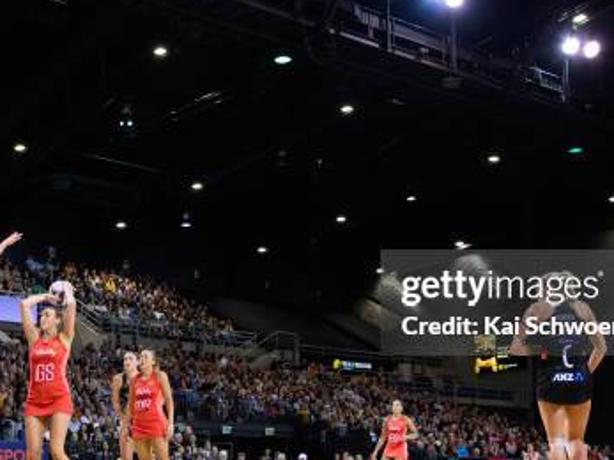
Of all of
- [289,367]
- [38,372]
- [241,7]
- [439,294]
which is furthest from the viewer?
[439,294]

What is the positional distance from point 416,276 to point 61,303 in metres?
37.4

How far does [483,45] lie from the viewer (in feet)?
89.9

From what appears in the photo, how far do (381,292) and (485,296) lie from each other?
19.1ft

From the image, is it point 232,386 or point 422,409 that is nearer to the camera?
point 232,386

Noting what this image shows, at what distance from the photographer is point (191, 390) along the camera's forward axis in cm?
3322

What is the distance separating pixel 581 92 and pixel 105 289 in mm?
19058

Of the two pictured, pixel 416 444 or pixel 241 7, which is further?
pixel 416 444

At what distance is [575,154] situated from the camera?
35743 millimetres

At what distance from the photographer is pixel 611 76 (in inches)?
1205

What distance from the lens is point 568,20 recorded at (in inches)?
1010

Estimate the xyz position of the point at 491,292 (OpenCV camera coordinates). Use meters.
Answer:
(7.46, 2.54, 46.41)

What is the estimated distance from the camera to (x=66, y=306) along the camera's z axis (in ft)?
38.2

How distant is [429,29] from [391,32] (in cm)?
232

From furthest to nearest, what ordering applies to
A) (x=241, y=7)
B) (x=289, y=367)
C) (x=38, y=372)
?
(x=289, y=367), (x=241, y=7), (x=38, y=372)

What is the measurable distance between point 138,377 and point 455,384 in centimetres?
3216

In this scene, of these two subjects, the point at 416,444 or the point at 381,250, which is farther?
the point at 381,250

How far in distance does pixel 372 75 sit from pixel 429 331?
26872 millimetres

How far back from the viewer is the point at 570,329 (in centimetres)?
1237

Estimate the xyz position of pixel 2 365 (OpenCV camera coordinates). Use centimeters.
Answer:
(-772, 343, 2883)

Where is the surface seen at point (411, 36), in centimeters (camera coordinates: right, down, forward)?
(225, -417, 2437)

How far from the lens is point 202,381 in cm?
3432

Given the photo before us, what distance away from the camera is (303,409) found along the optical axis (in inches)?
1391
